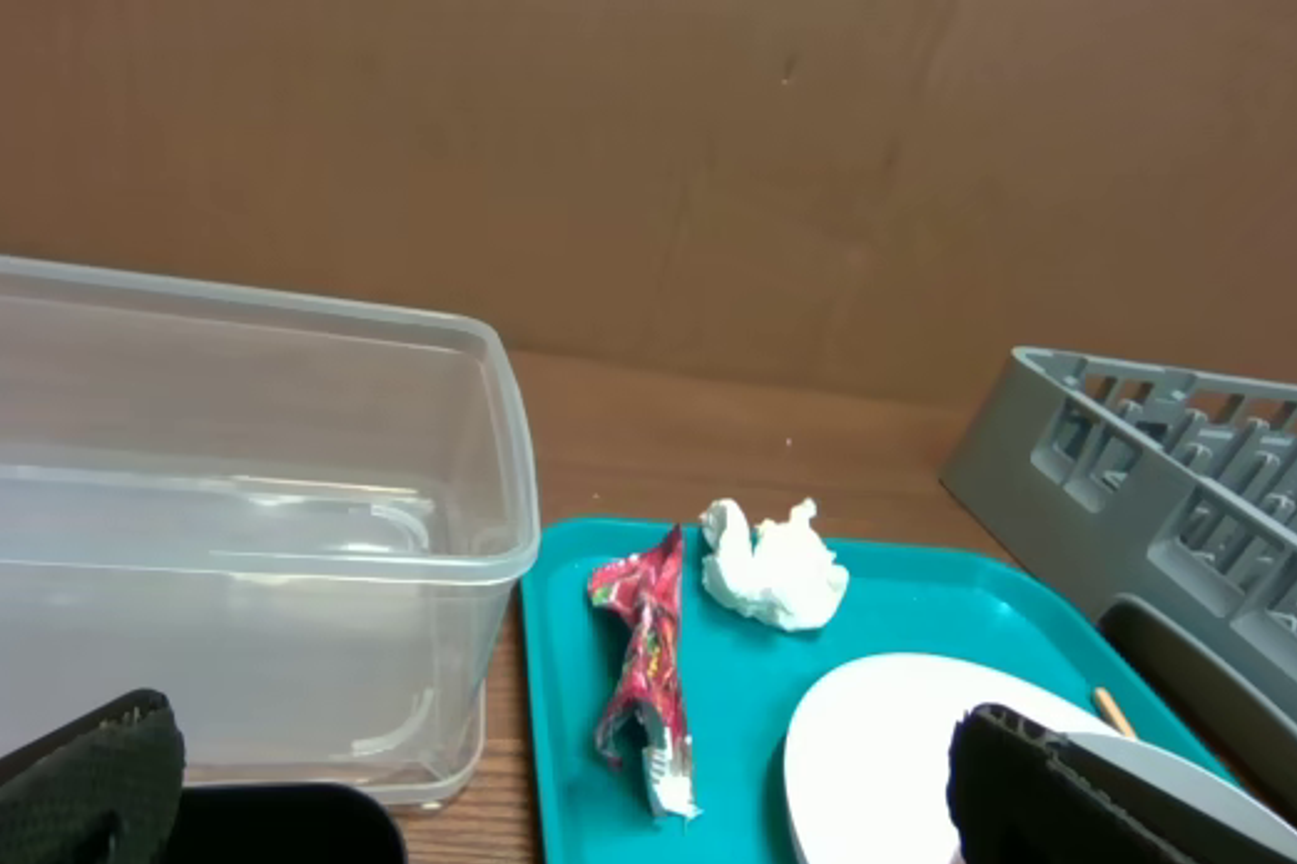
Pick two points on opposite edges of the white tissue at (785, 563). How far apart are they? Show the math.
Real span ~ 6.5 cm
Edges: (703, 563), (835, 563)
Span in the image = 835 - 703 = 132 px
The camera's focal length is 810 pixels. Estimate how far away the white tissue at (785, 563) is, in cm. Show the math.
Depth = focal length * real span / span in the image = 810 * 6.5 / 132 = 39.9 cm
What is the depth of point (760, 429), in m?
0.590
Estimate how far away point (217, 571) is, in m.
0.208
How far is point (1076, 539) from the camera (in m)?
0.463
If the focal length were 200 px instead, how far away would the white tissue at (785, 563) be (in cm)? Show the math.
Depth = focal length * real span / span in the image = 200 * 6.5 / 132 = 9.8 cm
